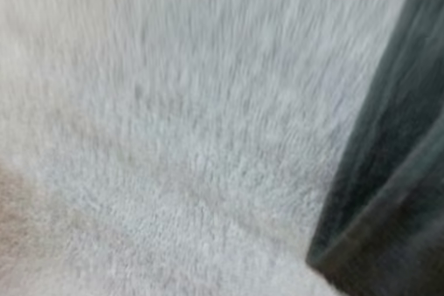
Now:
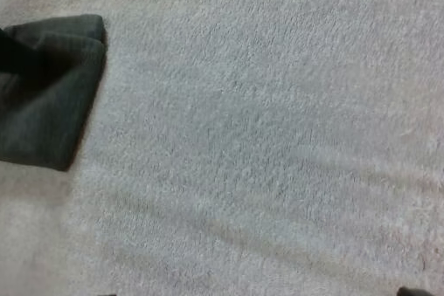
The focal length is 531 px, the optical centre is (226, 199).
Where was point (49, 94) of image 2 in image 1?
out of view
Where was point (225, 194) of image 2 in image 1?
[245, 147]
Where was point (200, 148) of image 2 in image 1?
[194, 47]
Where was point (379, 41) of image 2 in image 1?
out of view
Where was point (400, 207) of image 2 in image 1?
out of view
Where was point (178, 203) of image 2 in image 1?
[161, 150]
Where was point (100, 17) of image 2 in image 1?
out of view
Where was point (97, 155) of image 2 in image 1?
[18, 37]
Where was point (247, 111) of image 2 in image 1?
out of view
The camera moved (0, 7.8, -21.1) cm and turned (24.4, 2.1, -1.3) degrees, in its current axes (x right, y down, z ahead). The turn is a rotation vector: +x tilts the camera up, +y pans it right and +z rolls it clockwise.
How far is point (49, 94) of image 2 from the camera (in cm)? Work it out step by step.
In image 1: out of view, so can't triangulate
Depth by eye ~ 52.9 cm
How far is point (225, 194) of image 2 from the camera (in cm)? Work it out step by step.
In image 1: (245, 147)
Lens distortion: small
Without the rotation = (245, 147) rotated by (-24.4, -2.1, 1.3) degrees = (224, 380)
Shift in y = 380 - 194 = 186 px
Pixels from centre = 380 - 199 = 181 px
Depth = (focal length * move down - pixels from centre * move ahead) / shift = (531 * 7.8 - 181 * (-21.1)) / 186 = (4141.8 - (-3819.1)) / 186 = 7960.9 / 186 = 42.8 cm
